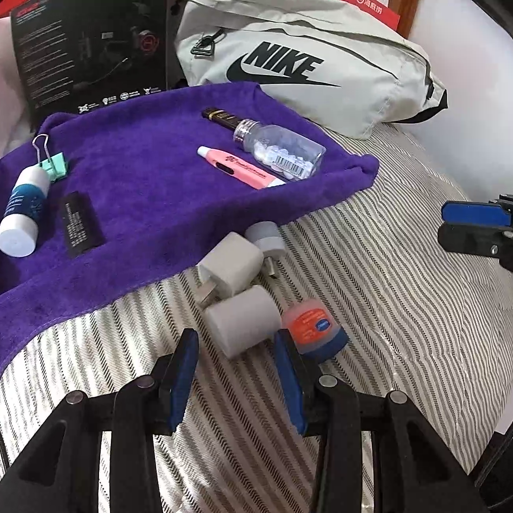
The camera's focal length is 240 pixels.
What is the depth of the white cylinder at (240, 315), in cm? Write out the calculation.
True size ≈ 2.6 cm
Endpoints: (231, 297), (256, 344)
Apparent size = √((256 − 231)² + (344 − 297)²) = 53 px
Depth = focal length × true size ÷ apparent size = 240 × 2.6 ÷ 53 = 11.8 cm
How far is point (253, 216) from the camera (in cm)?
14.6
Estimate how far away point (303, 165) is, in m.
0.178
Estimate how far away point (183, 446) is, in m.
0.102
